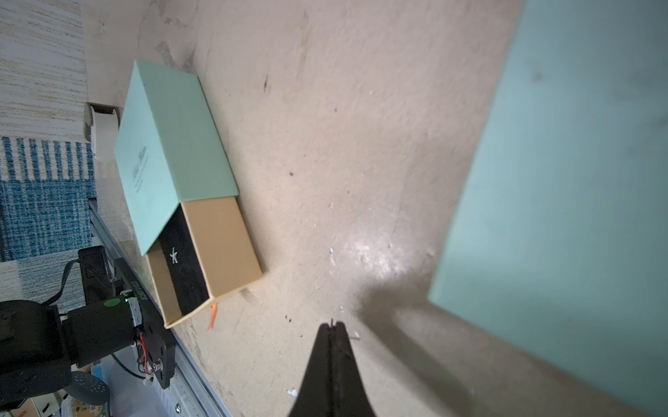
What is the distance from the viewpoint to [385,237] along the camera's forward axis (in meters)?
0.097

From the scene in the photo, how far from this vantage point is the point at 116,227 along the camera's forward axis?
1.195ft

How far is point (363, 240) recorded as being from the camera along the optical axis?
10.3 cm

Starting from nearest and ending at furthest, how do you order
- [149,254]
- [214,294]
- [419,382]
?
[419,382], [214,294], [149,254]

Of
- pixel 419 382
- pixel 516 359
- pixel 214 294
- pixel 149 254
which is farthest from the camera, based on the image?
pixel 149 254

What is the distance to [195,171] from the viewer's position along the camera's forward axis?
138mm

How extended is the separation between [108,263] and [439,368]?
530 mm

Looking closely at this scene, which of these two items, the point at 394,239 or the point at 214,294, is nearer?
the point at 394,239

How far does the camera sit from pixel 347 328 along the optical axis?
0.113 meters

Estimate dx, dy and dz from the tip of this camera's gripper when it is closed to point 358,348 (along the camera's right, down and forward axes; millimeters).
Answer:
(13, 11, 15)

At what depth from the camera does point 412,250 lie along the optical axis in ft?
0.298

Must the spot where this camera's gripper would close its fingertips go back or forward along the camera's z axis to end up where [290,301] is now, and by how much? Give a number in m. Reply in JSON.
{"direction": "forward", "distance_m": 0.040}

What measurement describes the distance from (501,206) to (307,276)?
9.7cm

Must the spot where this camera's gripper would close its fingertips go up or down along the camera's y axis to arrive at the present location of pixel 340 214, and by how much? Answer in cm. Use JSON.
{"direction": "up", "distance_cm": 4.8}

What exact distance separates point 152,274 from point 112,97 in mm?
266

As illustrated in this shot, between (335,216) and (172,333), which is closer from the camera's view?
(335,216)

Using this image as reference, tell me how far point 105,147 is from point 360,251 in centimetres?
36.6

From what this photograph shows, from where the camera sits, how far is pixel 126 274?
33.4 cm

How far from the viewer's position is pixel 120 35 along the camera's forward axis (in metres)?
0.258

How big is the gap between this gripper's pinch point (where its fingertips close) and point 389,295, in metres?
0.029

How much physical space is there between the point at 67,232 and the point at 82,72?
0.961 feet

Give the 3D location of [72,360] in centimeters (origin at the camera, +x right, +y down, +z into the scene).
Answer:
(-28.1, 15.7, 25.5)

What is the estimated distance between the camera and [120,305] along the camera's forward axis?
11.60 inches

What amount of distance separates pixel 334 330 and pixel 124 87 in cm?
34.8

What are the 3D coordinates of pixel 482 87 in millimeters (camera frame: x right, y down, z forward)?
(46, -33, 70)

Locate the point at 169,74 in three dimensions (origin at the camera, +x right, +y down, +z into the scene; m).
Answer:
(-0.104, -0.080, 0.152)

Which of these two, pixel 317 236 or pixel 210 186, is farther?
pixel 210 186
